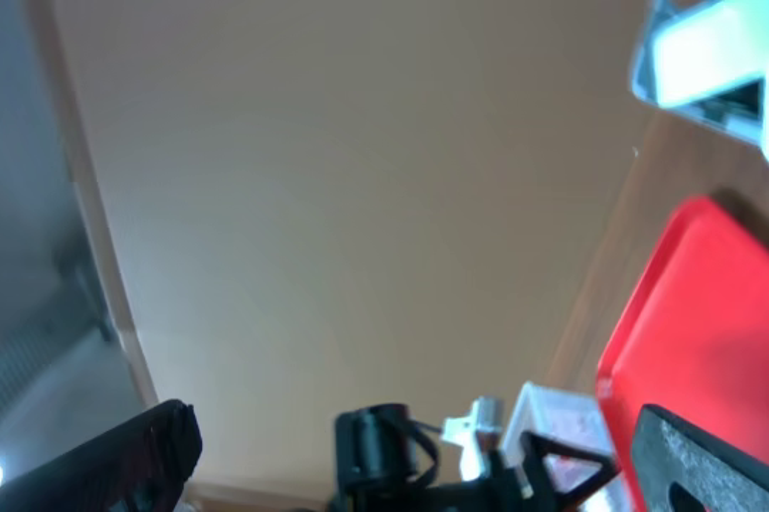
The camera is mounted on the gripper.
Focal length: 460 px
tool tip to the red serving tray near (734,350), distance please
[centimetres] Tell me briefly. 41 cm.
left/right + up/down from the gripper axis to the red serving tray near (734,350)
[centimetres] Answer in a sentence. It's 27 cm to the right and 17 cm down in the gripper's frame.
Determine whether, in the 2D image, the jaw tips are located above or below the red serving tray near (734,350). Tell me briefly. The jaw tips appear below the red serving tray near (734,350) in the 2D image.
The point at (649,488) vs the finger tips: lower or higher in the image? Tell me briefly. In the image, the point at (649,488) appears lower than the finger tips.
